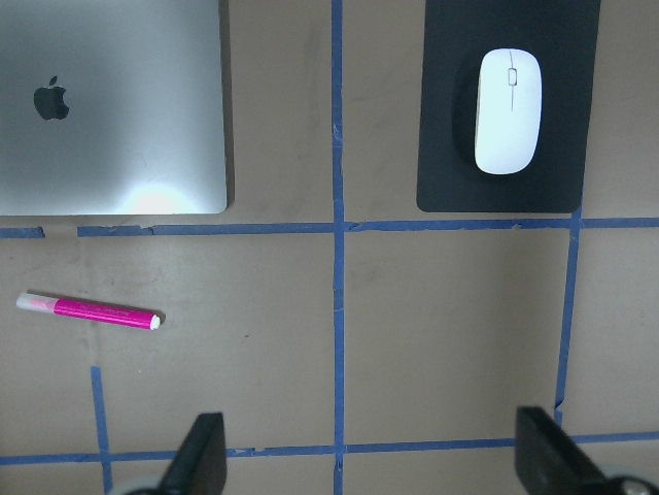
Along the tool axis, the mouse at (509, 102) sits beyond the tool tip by 284 millimetres.
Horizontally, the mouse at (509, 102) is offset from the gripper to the right.
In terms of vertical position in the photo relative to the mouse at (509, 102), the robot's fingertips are further down.
